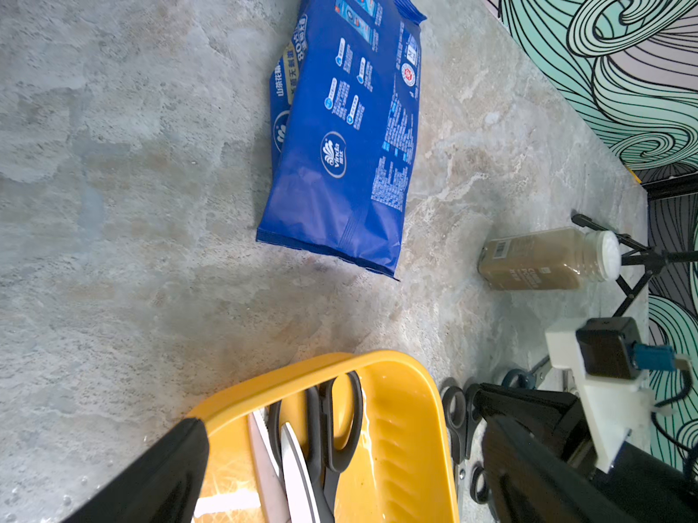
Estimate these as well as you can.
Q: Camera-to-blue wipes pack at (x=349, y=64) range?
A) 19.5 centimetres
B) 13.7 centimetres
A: A
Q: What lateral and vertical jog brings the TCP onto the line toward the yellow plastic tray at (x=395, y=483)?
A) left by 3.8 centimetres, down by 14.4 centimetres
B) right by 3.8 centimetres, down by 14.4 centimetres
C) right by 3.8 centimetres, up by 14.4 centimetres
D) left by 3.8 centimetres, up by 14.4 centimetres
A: B
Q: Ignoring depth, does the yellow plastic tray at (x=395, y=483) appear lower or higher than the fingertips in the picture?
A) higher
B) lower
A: B
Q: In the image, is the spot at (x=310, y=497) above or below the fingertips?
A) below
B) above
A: A
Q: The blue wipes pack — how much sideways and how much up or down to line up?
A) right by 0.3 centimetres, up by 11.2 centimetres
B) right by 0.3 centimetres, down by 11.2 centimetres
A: A
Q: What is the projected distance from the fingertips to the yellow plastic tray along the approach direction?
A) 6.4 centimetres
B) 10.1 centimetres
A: A
